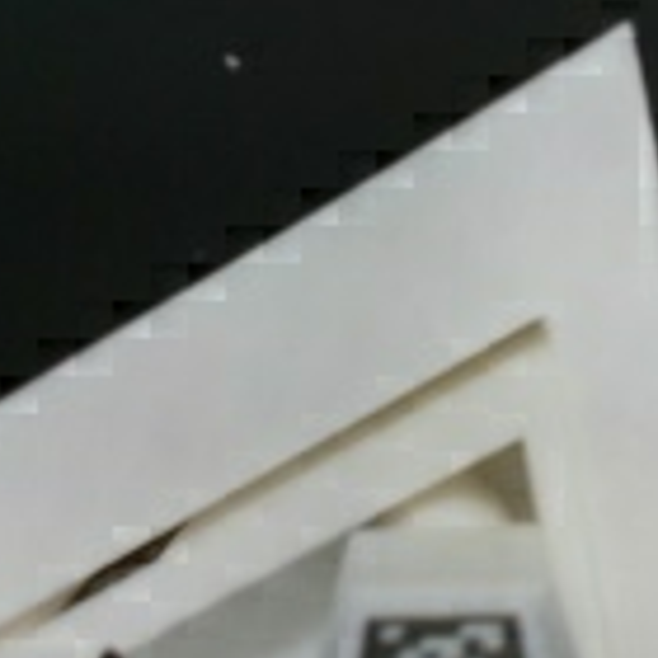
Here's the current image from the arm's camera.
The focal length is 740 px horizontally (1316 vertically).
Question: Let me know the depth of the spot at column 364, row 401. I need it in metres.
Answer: Approx. 0.116 metres

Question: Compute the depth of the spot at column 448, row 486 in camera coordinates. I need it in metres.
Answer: Approx. 0.120 metres

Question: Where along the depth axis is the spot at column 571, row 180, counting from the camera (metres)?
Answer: Approx. 0.109 metres

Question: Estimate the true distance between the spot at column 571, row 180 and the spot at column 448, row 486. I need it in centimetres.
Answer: Approx. 3.4 centimetres

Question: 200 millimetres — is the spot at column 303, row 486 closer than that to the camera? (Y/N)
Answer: Y

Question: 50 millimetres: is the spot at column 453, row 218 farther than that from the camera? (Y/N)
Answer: Y

